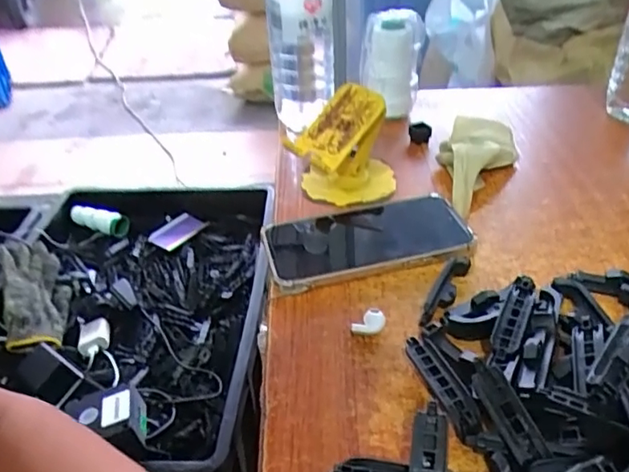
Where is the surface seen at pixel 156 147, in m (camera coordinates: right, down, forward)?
(-0.518, -0.292, 1.899)

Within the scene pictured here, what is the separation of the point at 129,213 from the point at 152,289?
23.0cm

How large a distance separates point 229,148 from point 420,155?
138.4 cm

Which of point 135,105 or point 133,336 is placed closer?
point 133,336

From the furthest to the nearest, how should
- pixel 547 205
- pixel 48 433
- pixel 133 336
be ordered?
1. pixel 133 336
2. pixel 547 205
3. pixel 48 433

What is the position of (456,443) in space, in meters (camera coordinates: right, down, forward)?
(0.082, 0.120, 0.324)

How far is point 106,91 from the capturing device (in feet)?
7.77

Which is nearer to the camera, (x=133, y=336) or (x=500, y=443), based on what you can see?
(x=500, y=443)

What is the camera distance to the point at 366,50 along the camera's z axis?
626mm

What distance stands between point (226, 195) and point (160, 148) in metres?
0.88

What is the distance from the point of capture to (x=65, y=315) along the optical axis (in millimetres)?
905

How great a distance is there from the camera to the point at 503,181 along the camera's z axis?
1.858ft

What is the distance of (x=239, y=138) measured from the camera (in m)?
1.94

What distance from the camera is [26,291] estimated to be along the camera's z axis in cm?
87.6

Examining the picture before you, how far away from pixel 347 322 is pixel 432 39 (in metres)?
0.94

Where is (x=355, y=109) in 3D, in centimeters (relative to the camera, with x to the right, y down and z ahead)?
(3.8, -11.9, 53.0)

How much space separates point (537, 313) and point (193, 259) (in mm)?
734

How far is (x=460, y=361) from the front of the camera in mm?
362

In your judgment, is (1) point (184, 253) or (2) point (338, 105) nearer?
(2) point (338, 105)

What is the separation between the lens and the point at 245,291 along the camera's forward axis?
0.94 meters

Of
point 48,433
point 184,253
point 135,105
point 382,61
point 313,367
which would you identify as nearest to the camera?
point 48,433

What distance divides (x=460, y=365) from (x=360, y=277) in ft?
0.36

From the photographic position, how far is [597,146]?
2.064 ft
